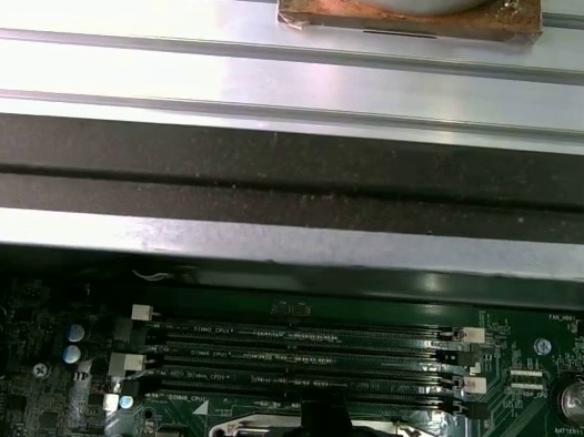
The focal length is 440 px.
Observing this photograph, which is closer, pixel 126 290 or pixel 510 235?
pixel 510 235

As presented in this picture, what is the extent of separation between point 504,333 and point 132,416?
17.4 centimetres

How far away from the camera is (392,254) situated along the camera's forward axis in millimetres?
59

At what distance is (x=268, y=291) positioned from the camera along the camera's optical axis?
0.654 ft

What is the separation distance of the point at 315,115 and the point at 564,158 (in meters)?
0.200

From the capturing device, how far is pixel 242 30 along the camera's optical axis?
0.265 metres

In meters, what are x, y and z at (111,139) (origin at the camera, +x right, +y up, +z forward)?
(-0.025, 0.011, 0.061)

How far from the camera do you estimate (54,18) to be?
265 millimetres

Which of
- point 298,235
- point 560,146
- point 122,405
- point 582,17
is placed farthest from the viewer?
point 582,17

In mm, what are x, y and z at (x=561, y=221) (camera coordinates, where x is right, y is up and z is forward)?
(38, 0, 61)

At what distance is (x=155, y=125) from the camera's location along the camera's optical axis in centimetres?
6.1

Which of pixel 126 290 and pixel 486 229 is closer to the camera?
pixel 486 229

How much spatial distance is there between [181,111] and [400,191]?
0.215 m

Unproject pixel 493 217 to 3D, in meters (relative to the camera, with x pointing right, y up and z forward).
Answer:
(0.028, 0.000, 0.061)

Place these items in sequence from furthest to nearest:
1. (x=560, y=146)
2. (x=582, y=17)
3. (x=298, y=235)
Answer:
(x=582, y=17)
(x=560, y=146)
(x=298, y=235)

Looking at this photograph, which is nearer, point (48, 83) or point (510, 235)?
point (510, 235)

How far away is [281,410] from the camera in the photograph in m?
0.191

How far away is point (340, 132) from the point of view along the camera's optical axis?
25.3 centimetres

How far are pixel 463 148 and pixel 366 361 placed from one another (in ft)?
0.507

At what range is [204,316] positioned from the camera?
0.200 m

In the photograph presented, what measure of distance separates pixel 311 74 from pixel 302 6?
0.041 meters

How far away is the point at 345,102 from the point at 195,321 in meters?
0.148

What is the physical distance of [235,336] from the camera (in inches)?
7.81
